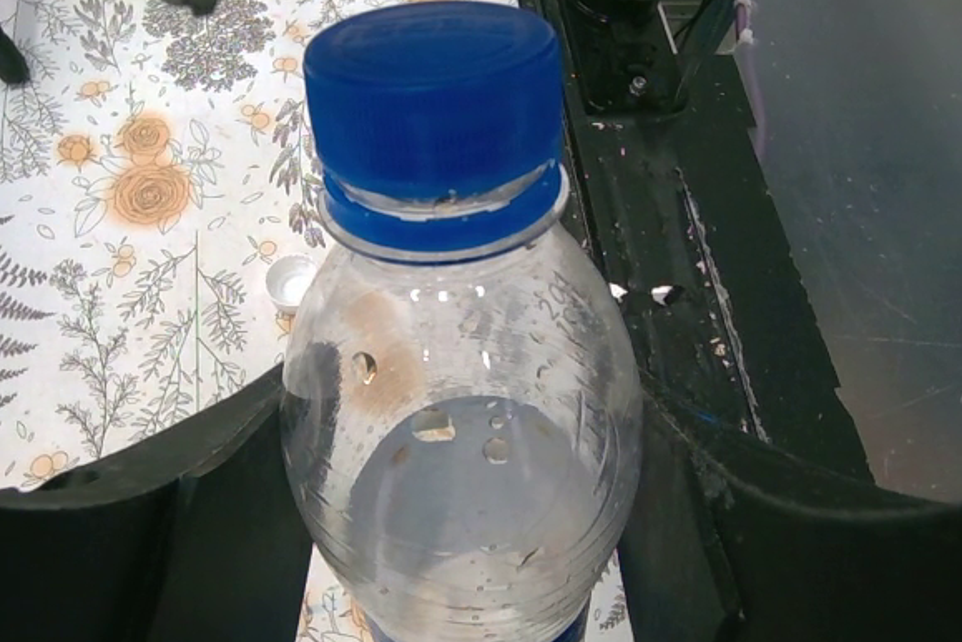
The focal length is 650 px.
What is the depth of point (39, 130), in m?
0.381
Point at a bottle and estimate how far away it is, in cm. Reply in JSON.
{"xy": [461, 403], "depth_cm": 8.6}
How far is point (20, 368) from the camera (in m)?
0.322
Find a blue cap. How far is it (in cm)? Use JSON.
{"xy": [436, 98], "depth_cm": 6.5}
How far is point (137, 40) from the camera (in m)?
0.416
